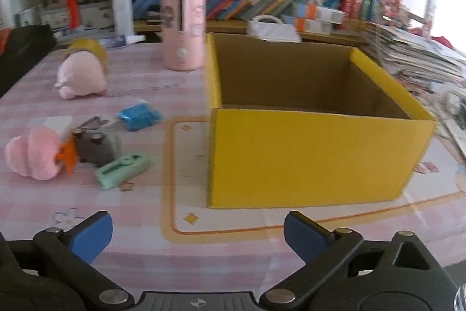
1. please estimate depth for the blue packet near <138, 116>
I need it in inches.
around 15.3 in
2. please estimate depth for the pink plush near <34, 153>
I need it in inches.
around 11.1 in
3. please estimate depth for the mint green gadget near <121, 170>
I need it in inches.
around 12.2 in
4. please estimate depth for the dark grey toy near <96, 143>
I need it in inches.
around 12.2 in
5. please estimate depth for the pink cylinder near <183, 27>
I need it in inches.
around 19.6 in
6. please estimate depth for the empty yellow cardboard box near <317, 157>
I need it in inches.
around 9.7 in
